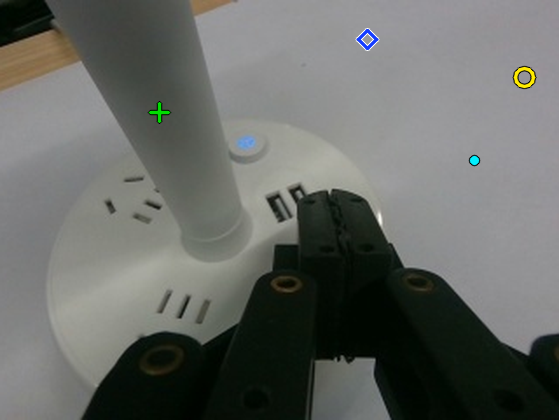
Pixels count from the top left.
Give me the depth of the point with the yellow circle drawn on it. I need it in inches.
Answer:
8.3
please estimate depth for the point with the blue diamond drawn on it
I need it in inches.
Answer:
9.5
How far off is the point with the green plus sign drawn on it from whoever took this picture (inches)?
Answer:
3.0
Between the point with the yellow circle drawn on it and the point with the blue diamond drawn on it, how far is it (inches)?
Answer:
3.8
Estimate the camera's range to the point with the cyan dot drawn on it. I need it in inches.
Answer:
7.0
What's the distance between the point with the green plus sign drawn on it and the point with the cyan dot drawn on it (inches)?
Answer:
6.1
